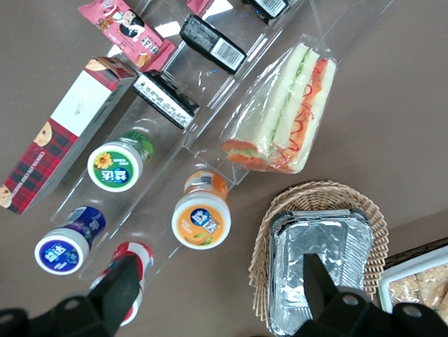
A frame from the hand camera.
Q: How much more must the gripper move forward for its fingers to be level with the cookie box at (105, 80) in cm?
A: 20.0 cm
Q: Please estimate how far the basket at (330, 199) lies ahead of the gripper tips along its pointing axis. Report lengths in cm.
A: 35.2 cm
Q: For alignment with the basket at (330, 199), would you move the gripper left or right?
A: right
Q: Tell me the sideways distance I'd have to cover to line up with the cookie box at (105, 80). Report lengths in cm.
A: 15.3 cm to the left
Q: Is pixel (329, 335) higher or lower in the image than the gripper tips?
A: lower
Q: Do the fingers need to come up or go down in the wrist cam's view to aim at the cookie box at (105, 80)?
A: up
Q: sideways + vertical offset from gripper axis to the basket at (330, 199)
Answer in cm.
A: 16.6 cm to the right; 6.5 cm down
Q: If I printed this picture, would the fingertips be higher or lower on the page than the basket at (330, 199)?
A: lower
